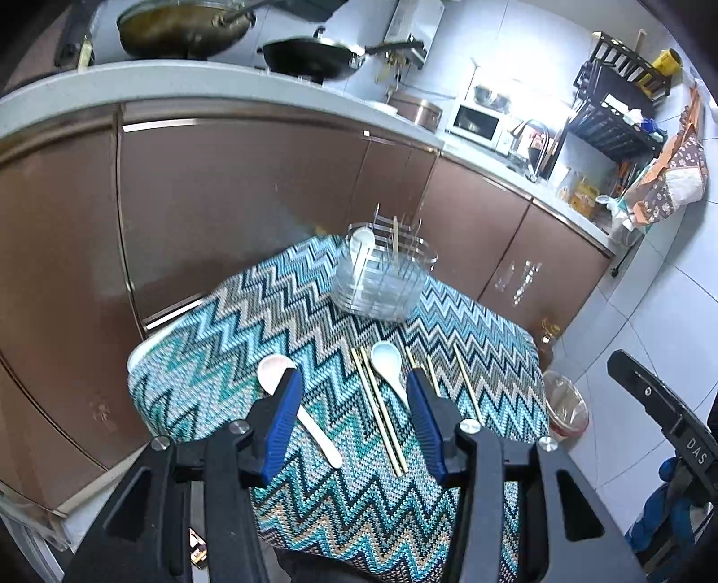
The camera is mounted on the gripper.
The range from the camera to pixel column 207, row 135 is 280 mm.
Along the camera's viewing axis, the zigzag cloth near column 278, row 314 is 411 mm out.
The photo places pixel column 488, row 186 at a depth of 995 mm.
Pixel column 496, row 111 sits 1191 mm from the camera.
